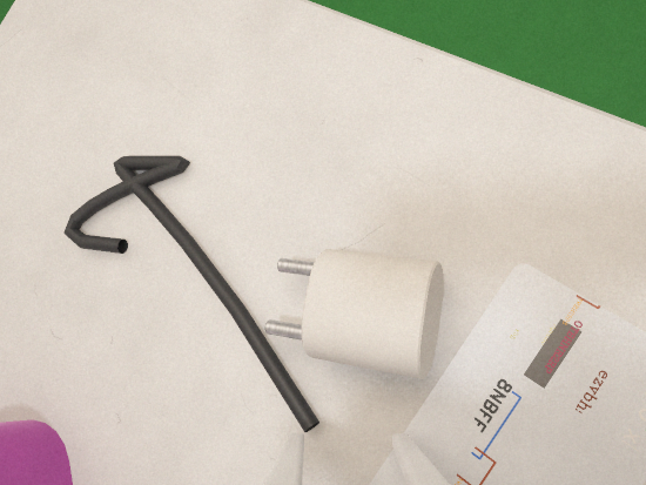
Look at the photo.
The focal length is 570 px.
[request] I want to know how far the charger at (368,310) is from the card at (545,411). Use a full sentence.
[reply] Measured in 3D, the distance from the charger at (368,310) to the card at (545,411) is 54 mm.
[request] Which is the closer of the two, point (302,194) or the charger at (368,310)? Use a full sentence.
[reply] When point (302,194) and the charger at (368,310) are compared by distance to the camera, the closer is the charger at (368,310).
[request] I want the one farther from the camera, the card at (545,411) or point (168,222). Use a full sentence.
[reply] Between the card at (545,411) and point (168,222), the one lying at greater depth is point (168,222).
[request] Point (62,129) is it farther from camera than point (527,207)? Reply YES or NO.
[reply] YES
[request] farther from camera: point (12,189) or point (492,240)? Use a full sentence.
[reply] Of point (12,189) and point (492,240), the one sitting further away is point (12,189).
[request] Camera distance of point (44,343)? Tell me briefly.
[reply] Point (44,343) appears at a camera distance of 215 mm.
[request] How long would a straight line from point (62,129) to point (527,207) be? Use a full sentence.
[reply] Measured point to point, point (62,129) and point (527,207) are 187 mm apart.
